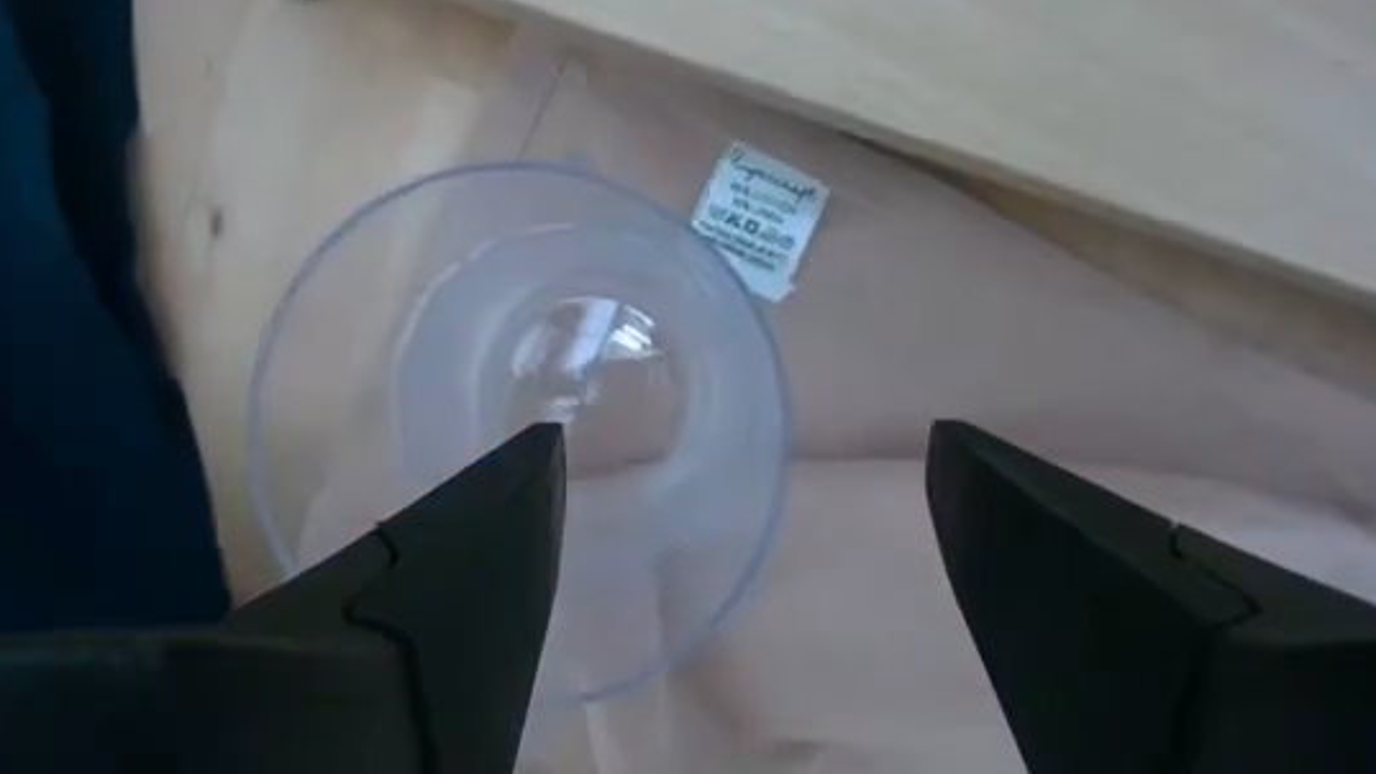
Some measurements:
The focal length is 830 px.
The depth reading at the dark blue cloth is 15.5 cm.
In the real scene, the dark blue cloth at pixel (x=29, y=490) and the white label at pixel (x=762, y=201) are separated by 15.6 cm, point to point.
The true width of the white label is 2.6 cm.
